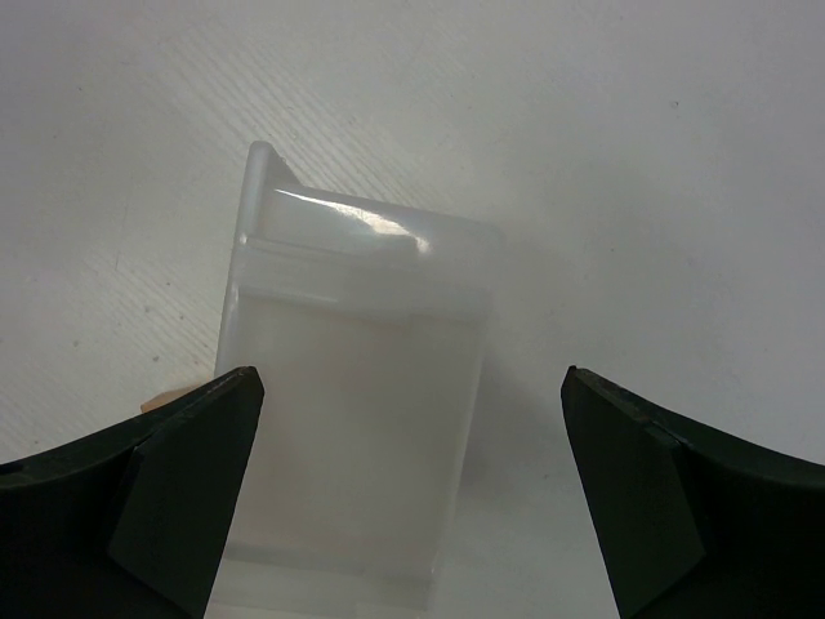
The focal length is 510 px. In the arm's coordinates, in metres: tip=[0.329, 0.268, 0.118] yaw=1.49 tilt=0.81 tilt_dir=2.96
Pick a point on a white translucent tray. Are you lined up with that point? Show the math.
White translucent tray: at (356, 308)
Spot straight below the gripper: (390, 336)
Error right in the image ≈ -0.016 m
Error up in the image ≈ 0.015 m
Image right, in the arm's axes = (cos(yaw), sin(yaw)) = (cos(1.49), sin(1.49)) = (0.081, 0.997)
Image up, in the arm's axes = (-sin(yaw), cos(yaw)) = (-0.997, 0.081)
Move = error right × image right + error up × image up = -0.016 × (0.081, 0.997) + 0.015 × (-0.997, 0.081) = (-0.016, -0.015) m
New position = tip + move = (0.329, 0.268) + (-0.016, -0.015) = (0.313, 0.253) m
Length of the move = √((-0.016)² + (-0.015)²) = 0.022 m
Lined up (within 0.02 m)? 0.022 ≥ 0.02, so no
